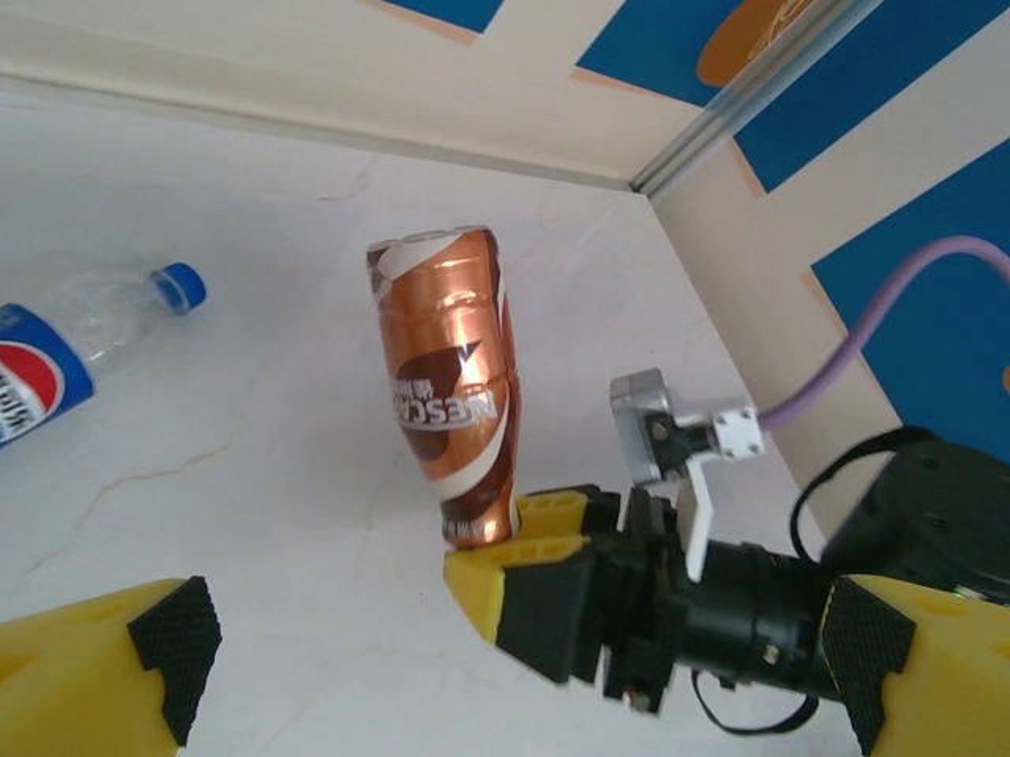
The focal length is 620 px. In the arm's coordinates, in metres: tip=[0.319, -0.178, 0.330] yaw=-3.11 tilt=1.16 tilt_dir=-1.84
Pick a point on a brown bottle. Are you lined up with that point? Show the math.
Brown bottle: at (450, 395)
Spot straight below the gripper: (168, 752)
Offset right in the image ≈ 0.037 m
Offset up in the image ≈ 0.107 m
Image right, in the arm's axes = (cos(yaw), sin(yaw)) = (cos(-3.11), sin(-3.11)) = (-1.000, -0.032)
Image up, in the arm's axes = (-sin(yaw), cos(yaw)) = (0.032, -1.000)
Move = offset right × image right + offset up × image up = 0.037 × (-1.000, -0.032) + 0.107 × (0.032, -1.000) = (-0.034, -0.108) m
New position = tip + move = (0.319, -0.178) + (-0.034, -0.108) = (0.285, -0.286) m
Distance to move = √((-0.034)² + (-0.108)²) = 0.113 m
Lined up (within 0.02 m)? 0.113 ≥ 0.02, so no
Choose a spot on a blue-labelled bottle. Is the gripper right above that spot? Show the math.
Blue-labelled bottle: at (87, 324)
Spot straight below the gripper: (168, 752)
Offset right in the image ≈ -0.104 m
Offset up in the image ≈ 0.192 m
Image right, in the arm's axes = (cos(yaw), sin(yaw)) = (cos(-3.11), sin(-3.11)) = (-1.000, -0.032)
Image up, in the arm's axes = (-sin(yaw), cos(yaw)) = (0.032, -1.000)
Move = offset right × image right + offset up × image up = -0.104 × (-1.000, -0.032) + 0.192 × (0.032, -1.000) = (0.110, -0.189) m
New position = tip + move = (0.319, -0.178) + (0.110, -0.189) = (0.429, -0.367) m
Distance to move = √(0.110² + (-0.189)²) = 0.219 m
Lined up (within 0.02 m)? 0.219 ≥ 0.02, so no
